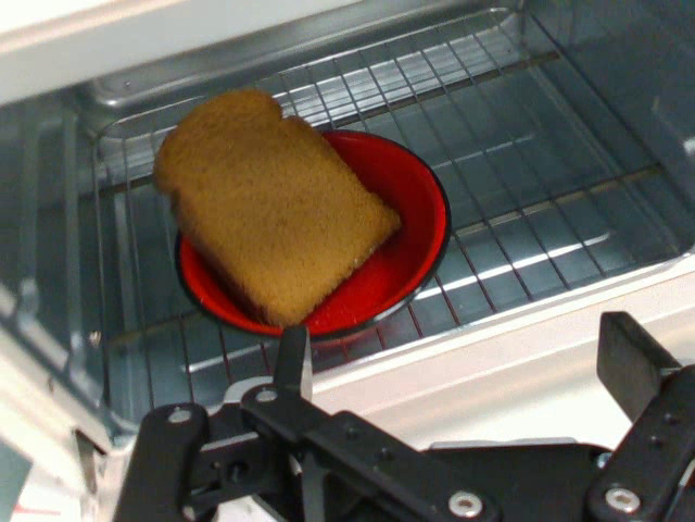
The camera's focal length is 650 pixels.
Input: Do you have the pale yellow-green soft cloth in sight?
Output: no
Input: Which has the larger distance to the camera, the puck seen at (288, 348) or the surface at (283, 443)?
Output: I can't find the puck in this picture.
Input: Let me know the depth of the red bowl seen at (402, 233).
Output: 0.409 m
